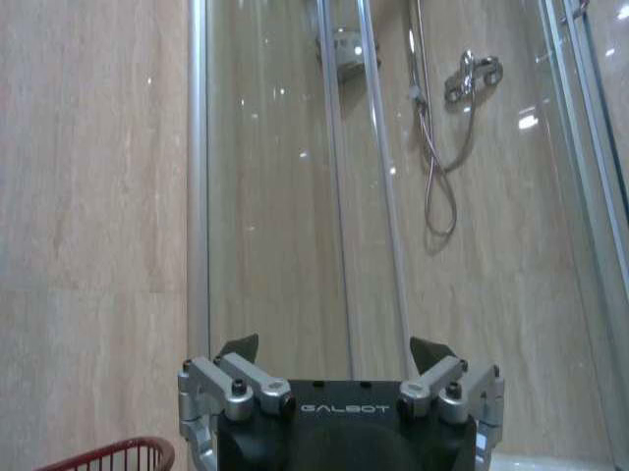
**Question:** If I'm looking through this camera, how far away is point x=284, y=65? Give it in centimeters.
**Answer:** 76.3cm.

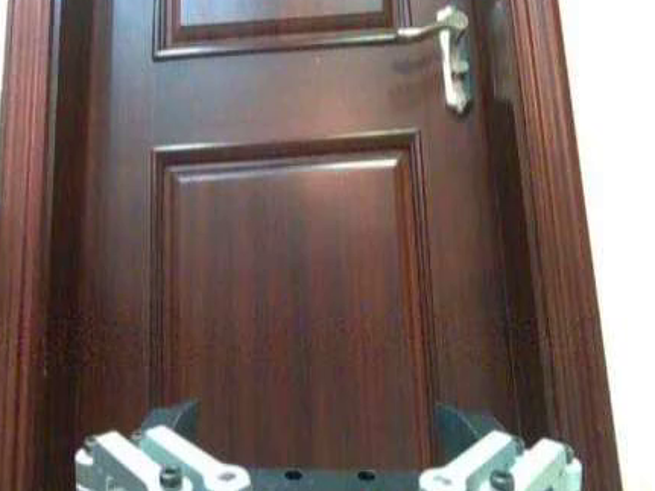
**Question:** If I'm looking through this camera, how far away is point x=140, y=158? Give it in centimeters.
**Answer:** 85.2cm.

